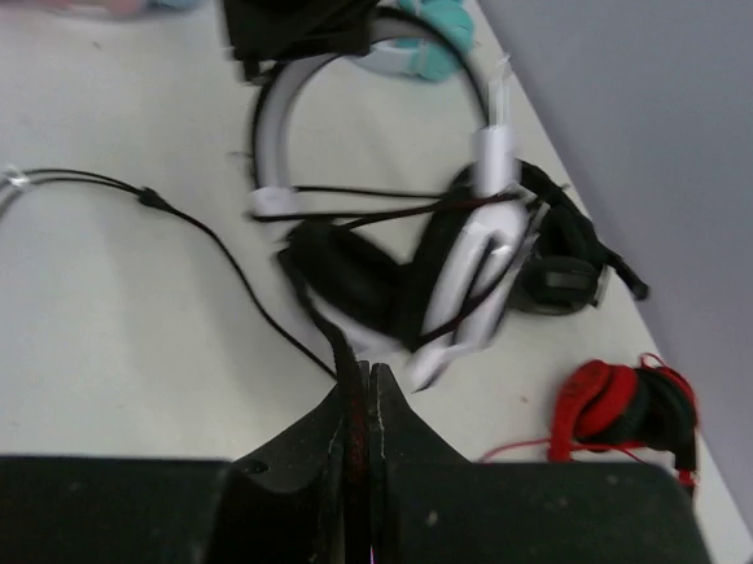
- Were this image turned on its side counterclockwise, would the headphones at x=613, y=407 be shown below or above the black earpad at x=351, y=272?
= above
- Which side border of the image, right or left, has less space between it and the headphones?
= right
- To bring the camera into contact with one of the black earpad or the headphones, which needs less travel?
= the black earpad
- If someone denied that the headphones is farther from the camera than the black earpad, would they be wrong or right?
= wrong
